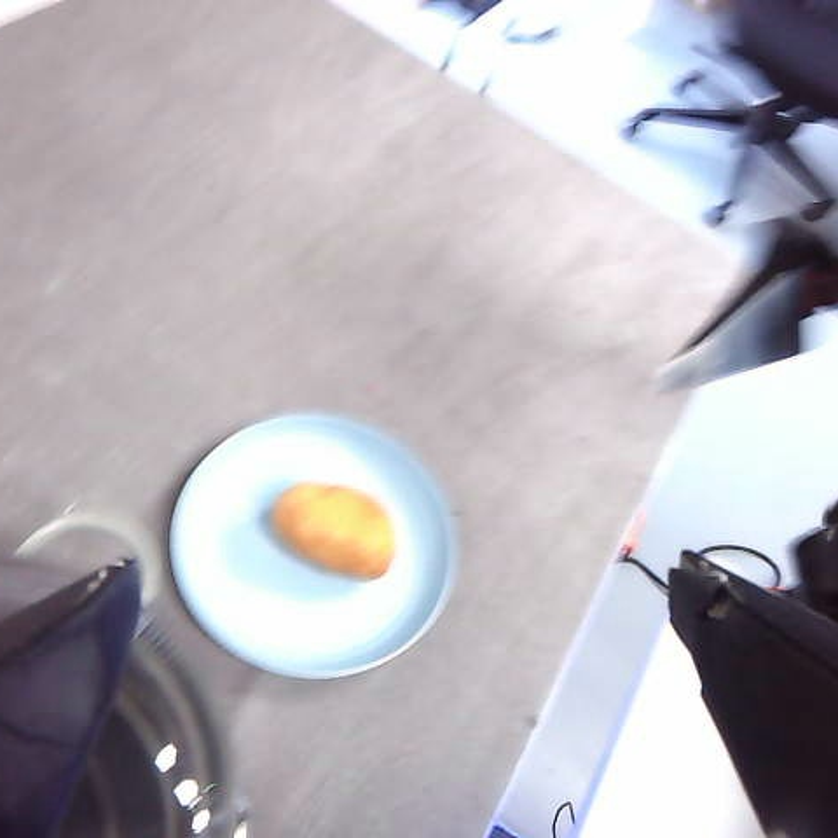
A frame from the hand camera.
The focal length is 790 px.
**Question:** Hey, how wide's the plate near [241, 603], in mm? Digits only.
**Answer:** 199

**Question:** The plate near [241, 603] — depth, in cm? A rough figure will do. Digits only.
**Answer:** 53

